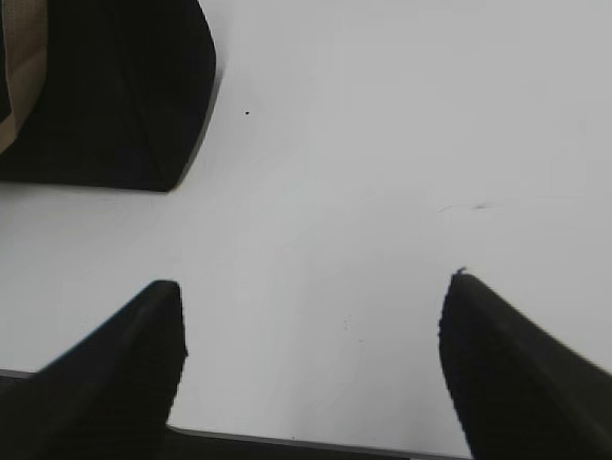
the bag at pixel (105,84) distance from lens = 348 mm
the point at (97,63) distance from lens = 340 mm
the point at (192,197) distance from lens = 409 mm
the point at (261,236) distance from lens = 388 mm
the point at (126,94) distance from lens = 352 mm
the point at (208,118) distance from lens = 452 mm
